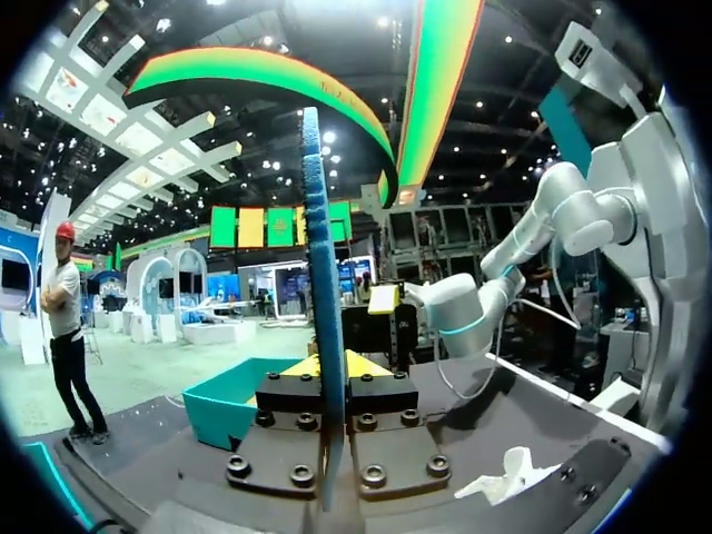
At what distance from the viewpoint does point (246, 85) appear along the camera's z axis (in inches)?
125.13

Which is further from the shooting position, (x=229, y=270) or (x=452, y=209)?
(x=229, y=270)

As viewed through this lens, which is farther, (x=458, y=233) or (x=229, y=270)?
(x=229, y=270)

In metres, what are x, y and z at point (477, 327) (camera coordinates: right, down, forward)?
(0.242, 0.115, 0.384)

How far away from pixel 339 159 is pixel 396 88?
7.989ft

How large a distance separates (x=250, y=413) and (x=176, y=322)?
5876mm

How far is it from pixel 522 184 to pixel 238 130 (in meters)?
8.380

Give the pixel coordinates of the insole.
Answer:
(322, 278)

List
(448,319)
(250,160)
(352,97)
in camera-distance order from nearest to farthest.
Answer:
(448,319) < (352,97) < (250,160)

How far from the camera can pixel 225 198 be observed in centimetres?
666.6

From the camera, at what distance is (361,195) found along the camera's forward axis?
272.87 inches

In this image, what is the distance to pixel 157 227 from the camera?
6462 mm

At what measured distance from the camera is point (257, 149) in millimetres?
5188

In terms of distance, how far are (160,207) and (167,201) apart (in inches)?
31.18

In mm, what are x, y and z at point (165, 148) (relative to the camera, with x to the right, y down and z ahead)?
(-4295, -2763, 3730)

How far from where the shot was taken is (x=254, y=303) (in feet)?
20.973

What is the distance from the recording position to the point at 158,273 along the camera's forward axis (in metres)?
4.358

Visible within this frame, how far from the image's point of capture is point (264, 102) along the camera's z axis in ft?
12.624
